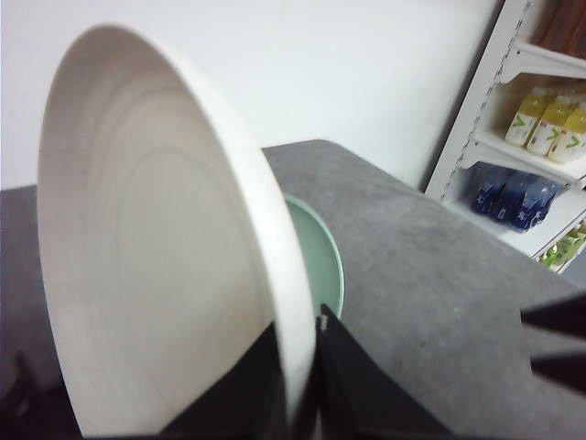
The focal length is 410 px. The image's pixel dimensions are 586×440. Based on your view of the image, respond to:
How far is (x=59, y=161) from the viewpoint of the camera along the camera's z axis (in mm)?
206

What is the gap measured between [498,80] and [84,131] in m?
1.440

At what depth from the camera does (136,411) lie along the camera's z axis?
7.28 inches

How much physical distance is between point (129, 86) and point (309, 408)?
0.436ft

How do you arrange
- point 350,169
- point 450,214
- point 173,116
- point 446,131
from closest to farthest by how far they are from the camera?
1. point 173,116
2. point 450,214
3. point 350,169
4. point 446,131

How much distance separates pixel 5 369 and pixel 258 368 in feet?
1.361

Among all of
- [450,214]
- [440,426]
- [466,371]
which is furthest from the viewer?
[450,214]

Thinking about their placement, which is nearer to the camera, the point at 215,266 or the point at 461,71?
the point at 215,266

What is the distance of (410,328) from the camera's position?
55.8 cm

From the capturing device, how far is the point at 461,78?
4.360 feet

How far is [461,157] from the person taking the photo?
4.981 ft

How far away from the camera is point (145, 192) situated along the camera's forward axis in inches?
6.85

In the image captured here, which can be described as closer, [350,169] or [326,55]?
[326,55]

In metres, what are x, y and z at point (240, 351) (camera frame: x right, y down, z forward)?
(-0.022, 0.045, 0.142)

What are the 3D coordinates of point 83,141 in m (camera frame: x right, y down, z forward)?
(-0.103, -0.036, 0.196)

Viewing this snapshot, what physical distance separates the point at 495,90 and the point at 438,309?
41.54 inches

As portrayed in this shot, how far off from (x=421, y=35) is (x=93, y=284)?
41.99 inches

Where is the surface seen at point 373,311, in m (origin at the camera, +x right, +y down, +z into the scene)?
(0.093, 0.126, 0.570)

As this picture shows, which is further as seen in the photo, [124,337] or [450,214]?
[450,214]

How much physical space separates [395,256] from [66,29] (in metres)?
0.572

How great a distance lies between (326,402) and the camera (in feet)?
0.304

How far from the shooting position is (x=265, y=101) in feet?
2.787

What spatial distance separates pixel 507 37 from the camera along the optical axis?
4.179 ft
